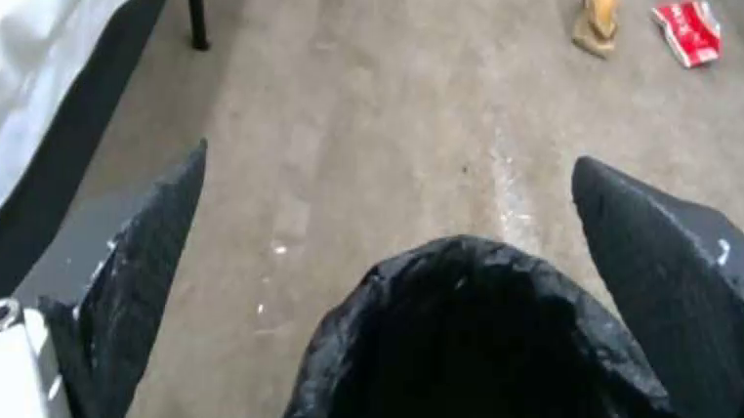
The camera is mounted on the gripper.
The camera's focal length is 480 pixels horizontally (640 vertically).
Any idea how wide the red-and-white packet is?
Roughly 124 millimetres.

Roughly how far is the tan paper bag from the red-and-white packet in the actual scene?
My estimate is 254 millimetres.

